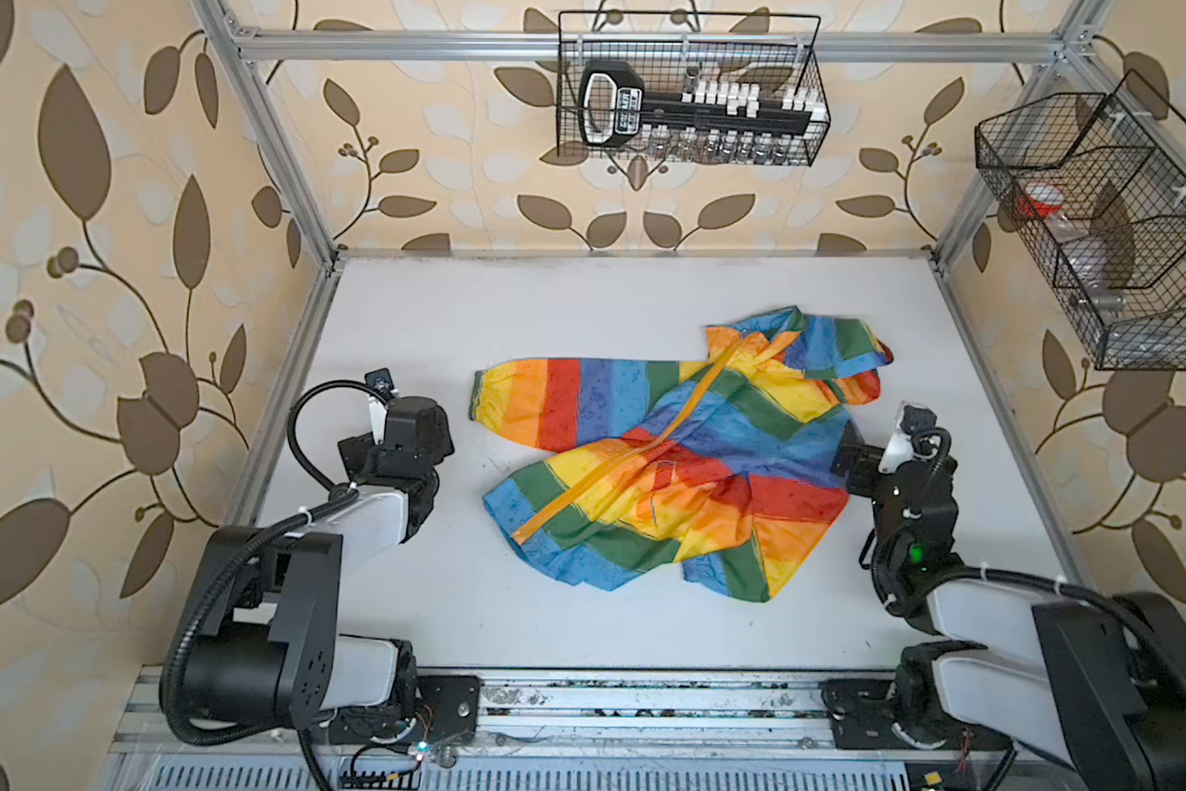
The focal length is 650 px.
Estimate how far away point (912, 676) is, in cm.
66.6
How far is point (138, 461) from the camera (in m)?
0.771
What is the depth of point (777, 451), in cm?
91.6
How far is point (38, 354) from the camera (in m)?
0.633
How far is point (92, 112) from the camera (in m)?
0.708
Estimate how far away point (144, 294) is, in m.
0.780
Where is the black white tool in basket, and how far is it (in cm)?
(615, 108), 84.9 cm
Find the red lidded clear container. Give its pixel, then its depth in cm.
(1039, 200), 81.9 cm
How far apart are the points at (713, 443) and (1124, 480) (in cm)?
52.7
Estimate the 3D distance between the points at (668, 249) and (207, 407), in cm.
81.2
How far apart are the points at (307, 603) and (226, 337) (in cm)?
65.3
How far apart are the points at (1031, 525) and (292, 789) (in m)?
0.985
